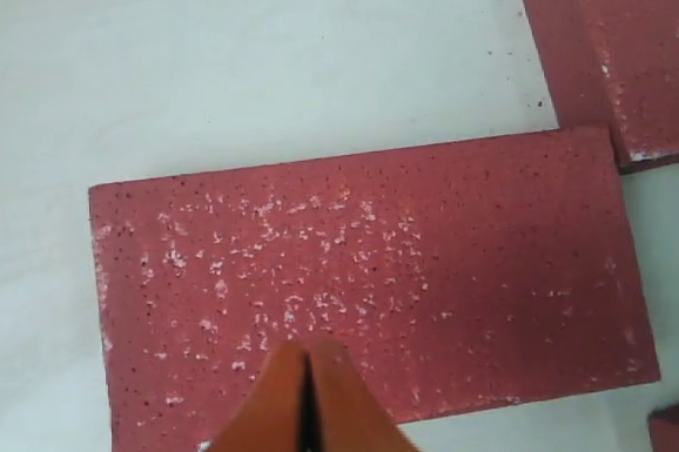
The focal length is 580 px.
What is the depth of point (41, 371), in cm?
28.4
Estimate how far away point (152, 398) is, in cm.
23.8
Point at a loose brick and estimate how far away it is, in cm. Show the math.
Position in the image: (362, 294)
Edges: (103, 328), (636, 264)
Apparent size = sqrt((636 - 103)^2 + (328 - 264)^2) = 537 px
Actual size: about 23.5 cm
Depth = focal length * actual size / apparent size = 580 * 23.5 / 537 = 25.4 cm
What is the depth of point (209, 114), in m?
0.307
